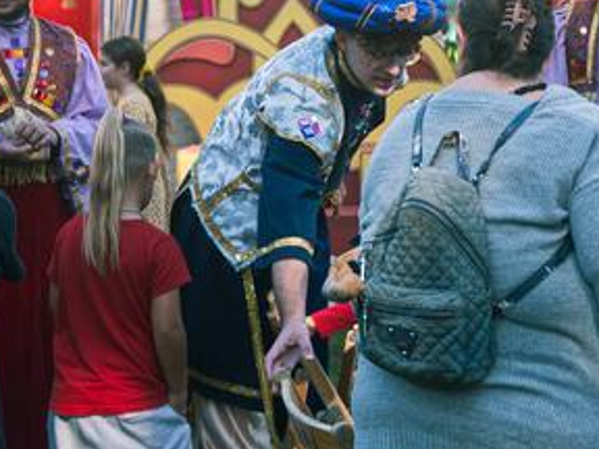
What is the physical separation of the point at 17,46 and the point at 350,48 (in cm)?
125

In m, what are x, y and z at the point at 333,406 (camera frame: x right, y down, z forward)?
(0.08, 0.43, 3.95)

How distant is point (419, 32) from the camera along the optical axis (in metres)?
3.82

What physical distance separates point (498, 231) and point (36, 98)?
2.24 meters

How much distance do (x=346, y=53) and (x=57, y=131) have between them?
1.08 m

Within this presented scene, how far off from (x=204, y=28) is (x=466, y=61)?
5155mm

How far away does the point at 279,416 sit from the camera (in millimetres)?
4502

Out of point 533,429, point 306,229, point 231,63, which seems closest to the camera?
point 533,429

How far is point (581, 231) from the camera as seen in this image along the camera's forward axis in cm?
283

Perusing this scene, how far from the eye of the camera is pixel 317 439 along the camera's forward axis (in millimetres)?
3632

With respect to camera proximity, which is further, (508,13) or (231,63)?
(231,63)

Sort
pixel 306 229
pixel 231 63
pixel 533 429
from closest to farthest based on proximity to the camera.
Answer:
pixel 533 429
pixel 306 229
pixel 231 63

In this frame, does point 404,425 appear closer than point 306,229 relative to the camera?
Yes

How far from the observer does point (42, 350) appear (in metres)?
4.82

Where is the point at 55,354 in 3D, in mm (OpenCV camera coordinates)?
(-639, 343, 4318)

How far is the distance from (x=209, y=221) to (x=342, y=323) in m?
0.43

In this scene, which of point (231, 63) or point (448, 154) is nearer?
point (448, 154)

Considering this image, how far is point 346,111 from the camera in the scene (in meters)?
4.10

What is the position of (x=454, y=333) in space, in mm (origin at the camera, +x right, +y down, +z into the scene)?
(251, 178, 2791)

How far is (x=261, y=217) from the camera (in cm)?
401

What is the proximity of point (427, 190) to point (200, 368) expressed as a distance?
5.85ft

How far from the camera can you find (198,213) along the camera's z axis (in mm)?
4341

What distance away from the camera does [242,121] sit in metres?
4.18
